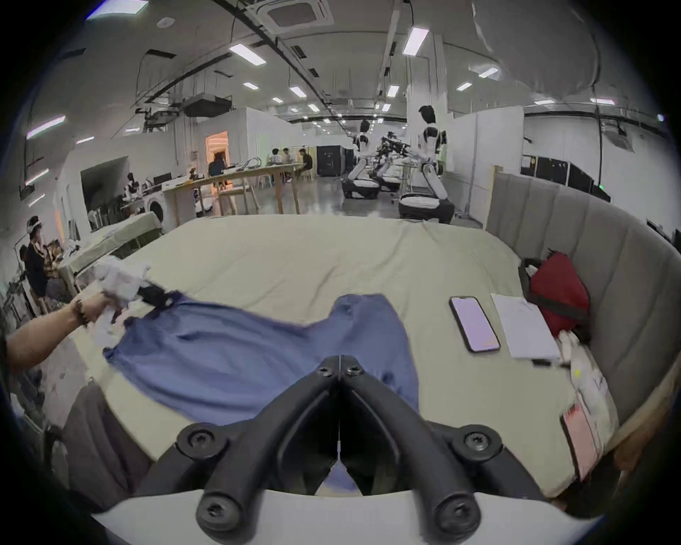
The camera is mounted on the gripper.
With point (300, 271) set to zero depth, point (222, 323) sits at -18.9 cm.
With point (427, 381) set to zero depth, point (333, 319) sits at 11.2 cm.
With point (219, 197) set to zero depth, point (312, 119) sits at 362.6 cm.
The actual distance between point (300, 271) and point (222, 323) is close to 25.7 cm.
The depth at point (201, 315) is 38.2 cm.
